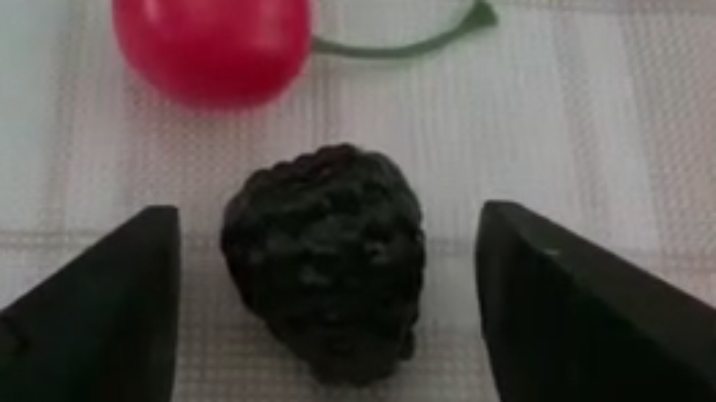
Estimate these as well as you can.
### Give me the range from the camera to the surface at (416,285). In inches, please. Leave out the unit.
4.2

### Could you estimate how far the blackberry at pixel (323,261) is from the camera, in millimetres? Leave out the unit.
100

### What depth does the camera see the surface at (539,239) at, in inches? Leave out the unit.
3.8

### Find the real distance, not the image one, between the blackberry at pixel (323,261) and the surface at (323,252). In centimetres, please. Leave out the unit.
0.1

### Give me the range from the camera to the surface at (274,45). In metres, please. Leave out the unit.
0.107

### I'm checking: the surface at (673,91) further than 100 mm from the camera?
Yes

